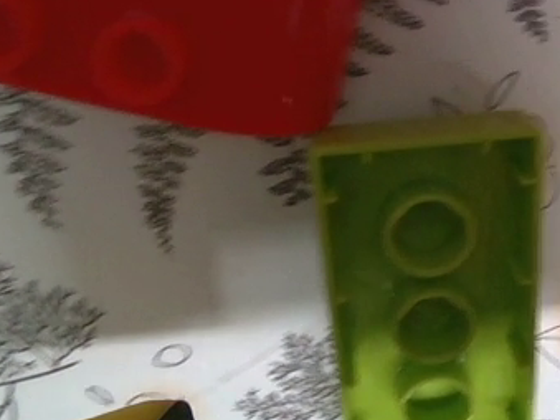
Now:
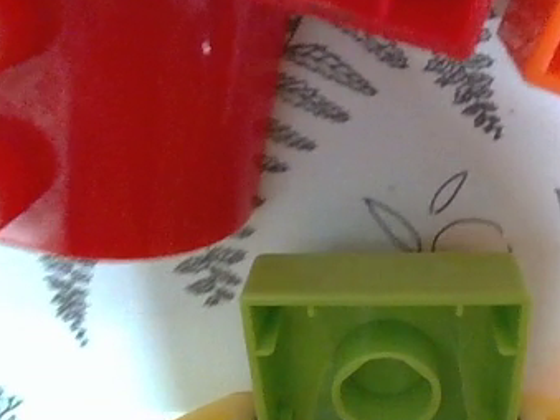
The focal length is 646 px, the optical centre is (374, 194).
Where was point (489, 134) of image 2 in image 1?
[537, 38]
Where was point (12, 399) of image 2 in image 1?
[93, 311]
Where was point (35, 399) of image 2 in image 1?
[116, 311]
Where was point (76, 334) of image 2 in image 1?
[161, 242]
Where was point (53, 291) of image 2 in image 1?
[144, 199]
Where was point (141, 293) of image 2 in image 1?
[227, 196]
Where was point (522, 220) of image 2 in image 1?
out of view
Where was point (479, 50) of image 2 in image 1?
out of view
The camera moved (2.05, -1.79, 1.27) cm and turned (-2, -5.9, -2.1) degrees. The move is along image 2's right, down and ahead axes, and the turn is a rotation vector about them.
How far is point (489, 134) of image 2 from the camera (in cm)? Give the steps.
In image 1: (537, 38)
Lens distortion: small
With the camera's turn undone = (537, 38) rotated by (2, 5.9, 2.1) degrees = (618, 16)
Disparity in x = 618 − 489 = 129 px
Pixels from centre = 618 − 374 = 244 px
Depth = (focal length × move right − pixels from centre × move ahead) ÷ disparity = (646 × 2.05 − 244 × 1.27) ÷ 129 = (1324.3 − 309.88) ÷ 129 = 1014.42 ÷ 129 = 7.9 cm
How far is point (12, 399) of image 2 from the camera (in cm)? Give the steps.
In image 1: (93, 311)
Lens distortion: small
With the camera's turn undone = (93, 311) rotated by (2, 5.9, 2.1) degrees = (167, 275)
Disparity in x = 167 − 12 = 155 px
Pixels from centre = 167 − 374 = -207 px
Depth = (focal length × move right − pixels from centre × move ahead) ÷ disparity = (646 × 2.05 − (-207) × 1.27) ÷ 155 = (1324.3 − (-262.89)) ÷ 155 = 1587.19 ÷ 155 = 10.2 cm
